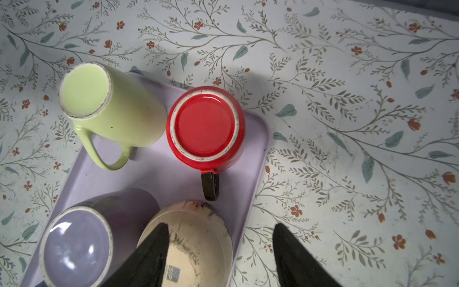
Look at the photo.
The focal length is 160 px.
Q1. In a coordinate system for this image where y increases upward, would the beige mug at (198, 238) get a lower y value than the red mug at (204, 125)?
A1. Yes

Q2. Say the tray at (159, 176) is blown rightward. Does it drift toward the middle or the edge of the image?
A2. The middle

